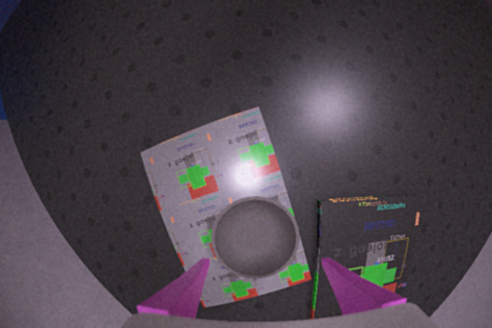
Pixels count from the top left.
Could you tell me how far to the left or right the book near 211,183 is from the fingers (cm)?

left: 5.0 centimeters

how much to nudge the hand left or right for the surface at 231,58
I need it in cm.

left: 3.2 centimeters

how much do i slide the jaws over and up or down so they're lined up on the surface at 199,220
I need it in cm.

left: 6.3 centimeters and up: 0.6 centimeters

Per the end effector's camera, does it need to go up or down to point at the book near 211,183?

up

